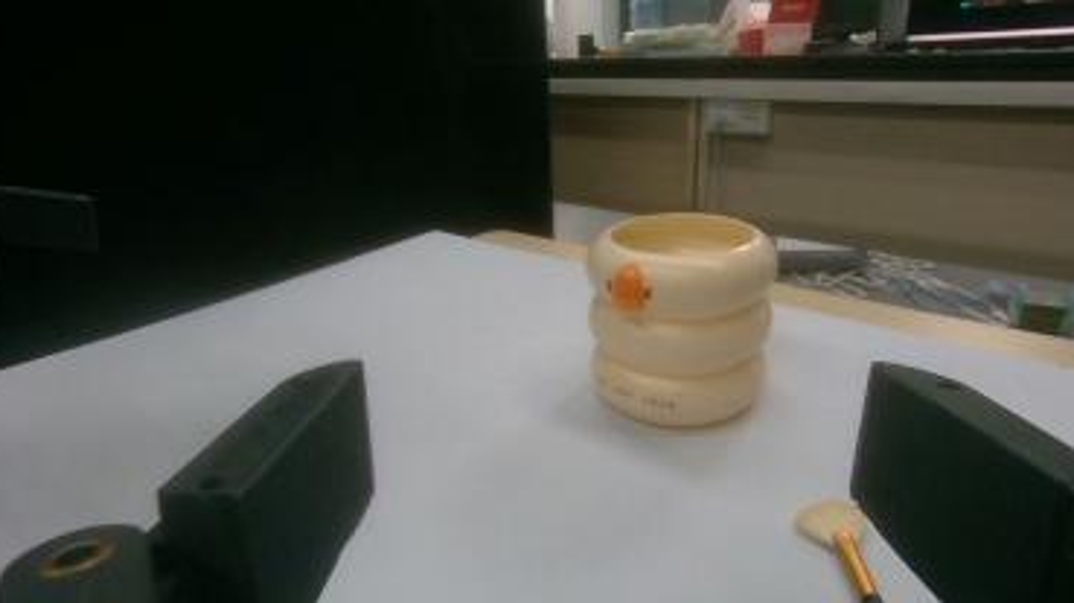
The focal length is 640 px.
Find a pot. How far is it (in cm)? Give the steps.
Position in the image: (682, 316)
Endpoints: (589, 320), (769, 320)
Span in pixels = 769 - 589 = 180 px
Actual span ≈ 9.7 cm
Depth = focal length × actual span / span in pixels = 640 × 9.7 / 180 = 34.5 cm
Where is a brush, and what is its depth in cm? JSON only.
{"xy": [857, 566], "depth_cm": 24.8}
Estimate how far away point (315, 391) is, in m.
0.085
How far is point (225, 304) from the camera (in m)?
0.562
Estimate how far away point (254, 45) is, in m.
0.972
